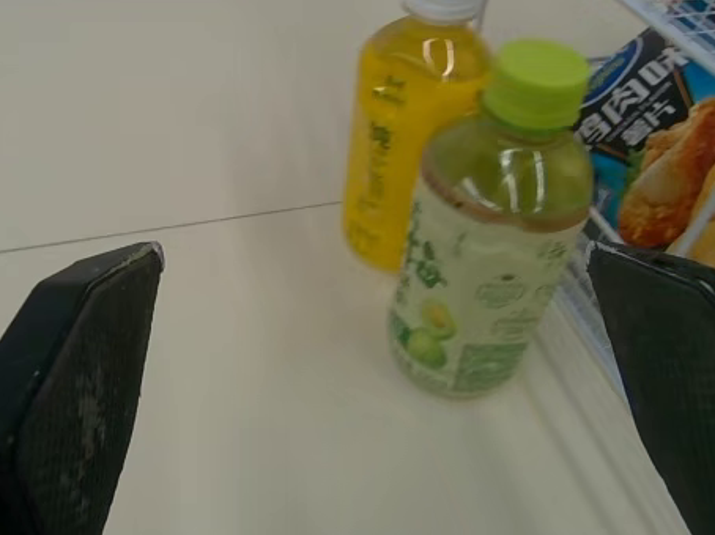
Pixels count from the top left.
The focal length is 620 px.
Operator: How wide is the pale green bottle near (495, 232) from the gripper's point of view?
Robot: 2.3 in.
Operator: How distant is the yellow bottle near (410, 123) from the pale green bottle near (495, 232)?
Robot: 2.9 in.
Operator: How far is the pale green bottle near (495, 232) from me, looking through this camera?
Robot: 8.2 in.
